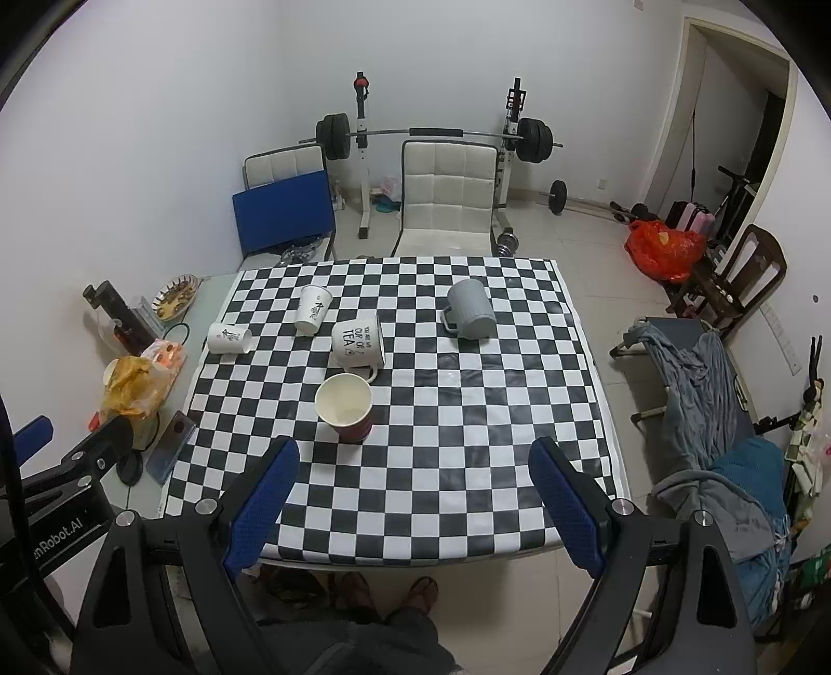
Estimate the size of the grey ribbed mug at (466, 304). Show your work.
True size ≈ 12.6 cm
Edge pixels: (462, 280), (472, 340)
Apparent size = √((472 − 462)² + (340 − 280)²) = 61 px
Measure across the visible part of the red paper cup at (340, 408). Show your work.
True size ≈ 8.6 cm
Edge pixels: (315, 408), (372, 408)
Apparent size = 372 − 315 = 57 px
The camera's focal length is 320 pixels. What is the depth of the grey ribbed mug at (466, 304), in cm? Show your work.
Depth = focal length × true size / apparent size = 320 × 12.6 / 61 = 66.1 cm
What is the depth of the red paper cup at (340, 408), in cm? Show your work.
Depth = focal length × true size / apparent size = 320 × 8.6 / 57 = 48.3 cm
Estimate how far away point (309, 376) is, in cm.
62.0
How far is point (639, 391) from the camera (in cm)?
140.1
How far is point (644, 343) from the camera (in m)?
1.237
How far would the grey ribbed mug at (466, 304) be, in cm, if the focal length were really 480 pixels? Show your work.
Depth = focal length × true size / apparent size = 480 × 12.6 / 61 = 99.1 cm
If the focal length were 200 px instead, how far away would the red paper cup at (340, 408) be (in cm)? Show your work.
Depth = focal length × true size / apparent size = 200 × 8.6 / 57 = 30.2 cm
